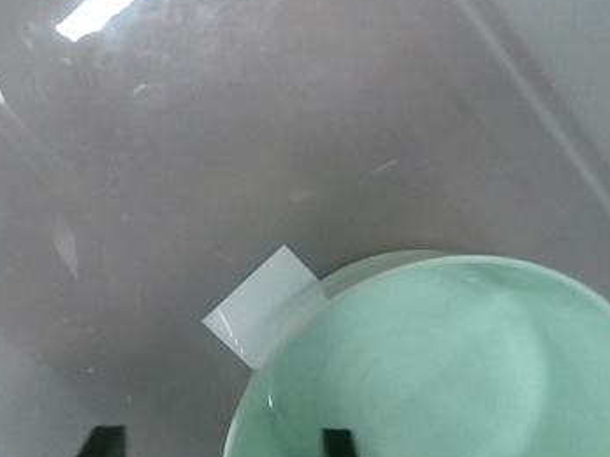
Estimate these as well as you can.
Depth reading at the surface at column 87, row 299? Answer in inches. Format: JSON
=> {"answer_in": 8.1}
Is the surface at column 180, row 210 out past 6 in from the camera? Format: JSON
=> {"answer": true}
How far does the camera sit from the surface at column 162, row 120? Answer in inches. Format: JSON
=> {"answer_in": 7.6}
